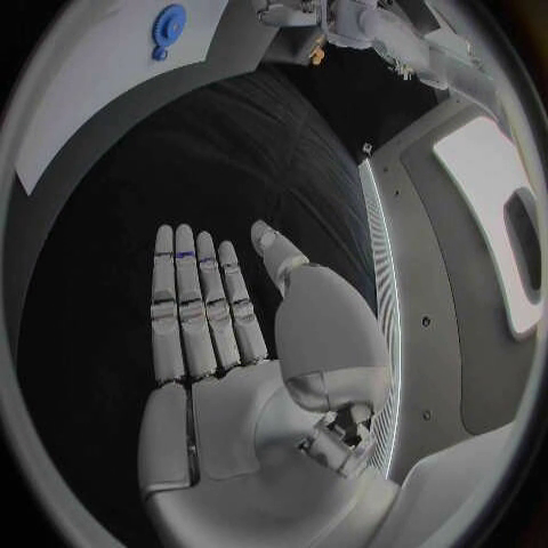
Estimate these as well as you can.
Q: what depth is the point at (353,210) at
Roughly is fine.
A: The z-distance from the camera to the point at (353,210) is 175 centimeters.
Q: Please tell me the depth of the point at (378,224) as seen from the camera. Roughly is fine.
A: Along the camera's viewing axis, the point at (378,224) is 192 centimeters out.
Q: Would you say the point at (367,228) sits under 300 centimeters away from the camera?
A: Yep.
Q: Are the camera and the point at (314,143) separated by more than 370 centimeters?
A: Nope.
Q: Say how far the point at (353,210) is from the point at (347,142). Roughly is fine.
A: As the crow flies, the point at (353,210) to the point at (347,142) is 183 centimeters.
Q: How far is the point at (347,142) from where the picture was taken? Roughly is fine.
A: Along the camera's viewing axis, the point at (347,142) is 253 centimeters out.
